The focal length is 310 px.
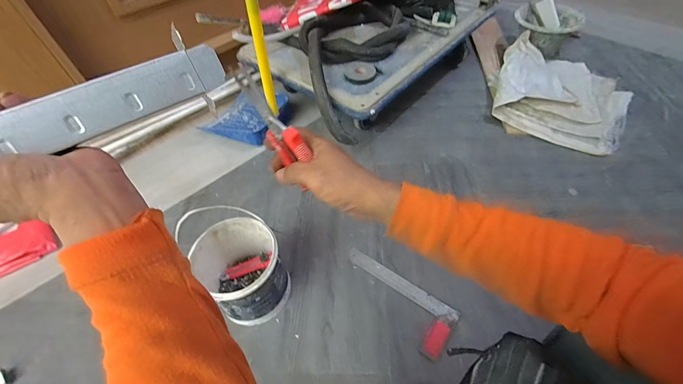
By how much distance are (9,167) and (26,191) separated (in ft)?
0.060

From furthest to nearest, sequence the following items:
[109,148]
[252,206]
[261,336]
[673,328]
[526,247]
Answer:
1. [109,148]
2. [252,206]
3. [261,336]
4. [526,247]
5. [673,328]

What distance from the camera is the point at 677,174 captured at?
37.36 inches

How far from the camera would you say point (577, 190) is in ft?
3.050

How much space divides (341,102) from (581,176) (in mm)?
758

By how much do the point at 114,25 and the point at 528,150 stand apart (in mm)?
1429

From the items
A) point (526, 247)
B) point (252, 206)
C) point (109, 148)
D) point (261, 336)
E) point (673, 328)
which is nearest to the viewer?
point (673, 328)

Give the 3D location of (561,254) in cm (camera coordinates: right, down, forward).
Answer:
(20.0, 5.7, 28.7)

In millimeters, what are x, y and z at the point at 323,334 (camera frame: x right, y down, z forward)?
(-43, 328, 716)

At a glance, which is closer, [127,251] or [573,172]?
[127,251]

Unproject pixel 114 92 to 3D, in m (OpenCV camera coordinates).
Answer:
(-0.187, -0.082, 0.258)

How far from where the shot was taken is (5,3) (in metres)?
0.906

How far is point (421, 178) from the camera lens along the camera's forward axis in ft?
3.171

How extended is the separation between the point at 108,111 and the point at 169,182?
86.3 cm

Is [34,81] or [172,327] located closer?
[172,327]

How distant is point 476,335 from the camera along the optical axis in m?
0.680

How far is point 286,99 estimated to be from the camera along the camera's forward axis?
1.162m

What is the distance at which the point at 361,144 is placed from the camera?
108.4 cm

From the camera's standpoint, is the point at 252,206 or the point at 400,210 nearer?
the point at 400,210

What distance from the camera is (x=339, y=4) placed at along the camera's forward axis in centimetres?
104.9

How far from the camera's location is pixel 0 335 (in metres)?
0.736

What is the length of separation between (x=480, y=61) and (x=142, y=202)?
1432 millimetres

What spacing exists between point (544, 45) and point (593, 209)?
2.406 feet
